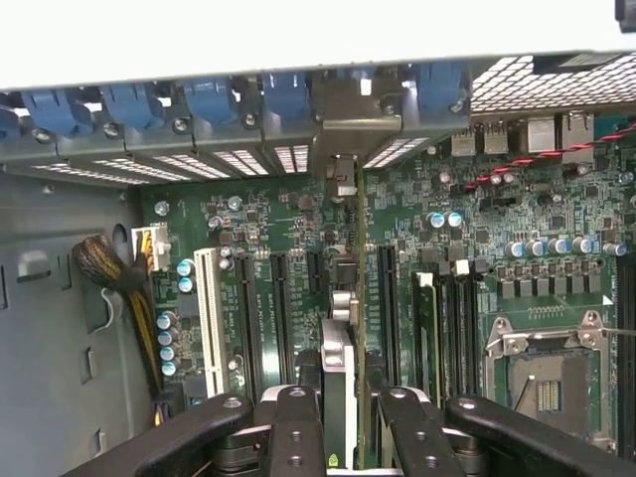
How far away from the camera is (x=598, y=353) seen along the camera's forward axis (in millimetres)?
236

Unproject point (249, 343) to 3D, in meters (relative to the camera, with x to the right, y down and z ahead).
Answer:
(-0.039, 0.058, 0.228)

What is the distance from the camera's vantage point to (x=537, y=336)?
226mm

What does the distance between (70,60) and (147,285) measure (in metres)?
0.17

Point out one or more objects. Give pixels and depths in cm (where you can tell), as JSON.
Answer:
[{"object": "gpu", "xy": [340, 328]}, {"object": "green motherboard", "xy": [467, 199], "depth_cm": 22.7}]

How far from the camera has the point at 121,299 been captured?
0.19m

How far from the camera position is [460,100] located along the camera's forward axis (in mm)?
114

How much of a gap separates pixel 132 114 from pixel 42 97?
0.85 inches

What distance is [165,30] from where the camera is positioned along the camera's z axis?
0.07 m

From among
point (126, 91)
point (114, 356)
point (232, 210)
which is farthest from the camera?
point (232, 210)

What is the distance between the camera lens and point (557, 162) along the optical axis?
0.656 ft

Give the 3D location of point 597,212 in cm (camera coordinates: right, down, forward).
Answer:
(16.7, -1.8, 22.9)

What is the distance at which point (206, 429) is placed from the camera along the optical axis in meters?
0.09

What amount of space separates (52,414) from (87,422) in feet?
0.08

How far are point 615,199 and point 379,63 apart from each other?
0.23 meters

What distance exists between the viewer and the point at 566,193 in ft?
0.75

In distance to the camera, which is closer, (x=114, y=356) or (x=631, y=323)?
(x=114, y=356)

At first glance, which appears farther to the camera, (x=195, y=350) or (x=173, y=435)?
(x=195, y=350)
